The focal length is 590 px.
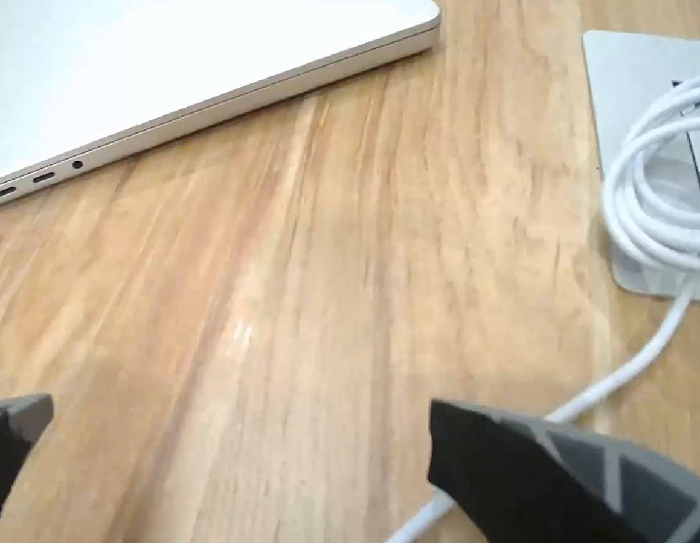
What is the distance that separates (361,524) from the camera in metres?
0.137

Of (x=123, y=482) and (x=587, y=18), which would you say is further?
(x=587, y=18)

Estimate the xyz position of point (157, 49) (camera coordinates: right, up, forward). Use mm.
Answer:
(-73, 88, 218)

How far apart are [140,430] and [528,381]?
102mm

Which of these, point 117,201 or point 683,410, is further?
point 117,201

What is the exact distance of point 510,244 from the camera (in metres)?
0.180

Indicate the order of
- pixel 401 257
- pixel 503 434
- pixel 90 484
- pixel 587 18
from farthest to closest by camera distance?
pixel 587 18 > pixel 401 257 > pixel 90 484 > pixel 503 434

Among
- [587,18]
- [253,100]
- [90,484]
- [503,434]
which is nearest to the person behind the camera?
[503,434]

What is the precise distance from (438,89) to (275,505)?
0.156 m

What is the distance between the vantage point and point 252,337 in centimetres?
16.5

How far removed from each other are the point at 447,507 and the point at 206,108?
14.8 cm

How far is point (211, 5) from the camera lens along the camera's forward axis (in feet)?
0.763

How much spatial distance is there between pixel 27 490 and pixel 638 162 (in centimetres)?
19.4

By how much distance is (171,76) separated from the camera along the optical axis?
208 mm

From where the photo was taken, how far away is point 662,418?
150 mm

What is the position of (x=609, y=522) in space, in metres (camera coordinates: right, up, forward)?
(0.032, -0.030, 0.073)

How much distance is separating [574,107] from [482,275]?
8.0 cm

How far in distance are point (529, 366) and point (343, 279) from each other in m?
0.055

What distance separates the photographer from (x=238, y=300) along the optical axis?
172 mm

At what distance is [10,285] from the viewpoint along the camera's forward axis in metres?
0.177

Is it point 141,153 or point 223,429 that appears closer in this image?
point 223,429

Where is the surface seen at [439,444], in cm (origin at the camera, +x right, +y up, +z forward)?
(1.8, -3.3, 11.5)

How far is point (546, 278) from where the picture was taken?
6.83 inches
